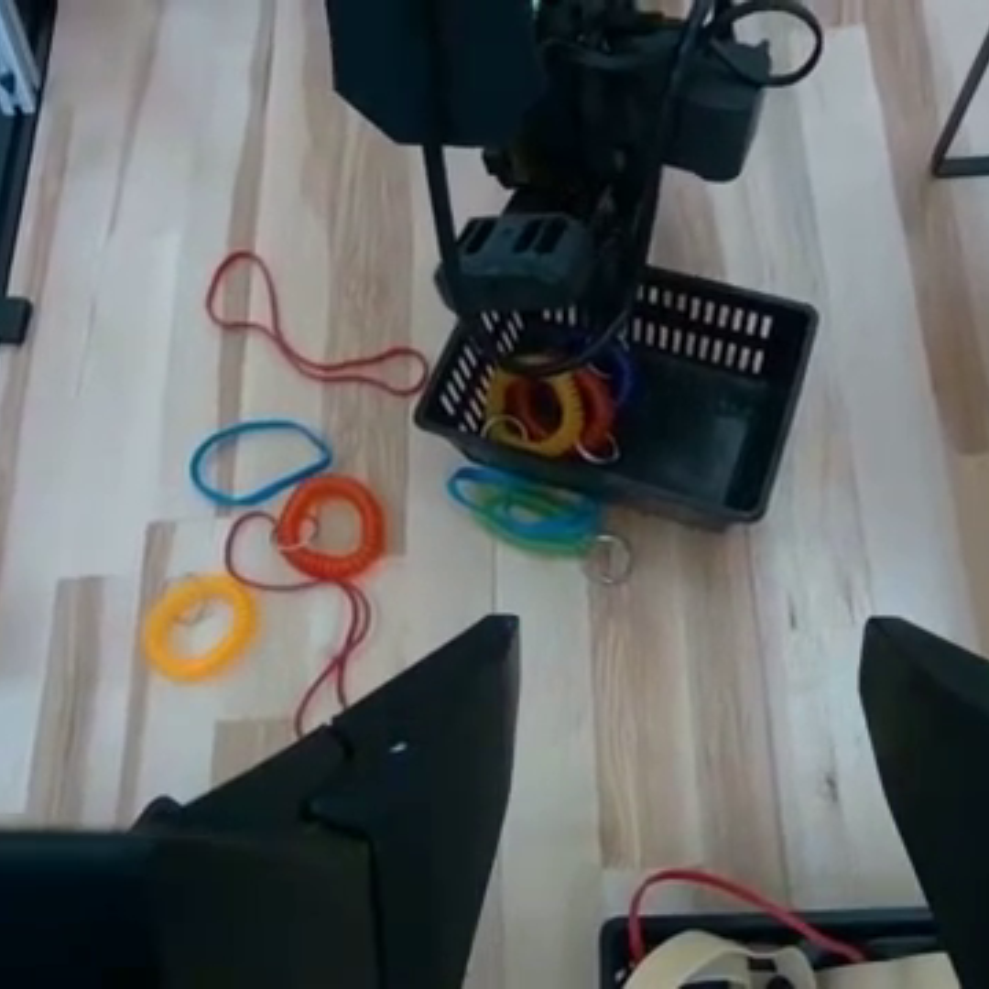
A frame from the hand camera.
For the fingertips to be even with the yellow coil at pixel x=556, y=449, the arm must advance 30.5 centimeters.
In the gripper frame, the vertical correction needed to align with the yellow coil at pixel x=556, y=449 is 7.0 centimeters down.
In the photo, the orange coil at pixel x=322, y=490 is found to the left of the gripper.
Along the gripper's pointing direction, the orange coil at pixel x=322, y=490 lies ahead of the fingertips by 31.9 centimeters.
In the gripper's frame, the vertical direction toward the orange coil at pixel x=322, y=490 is down.
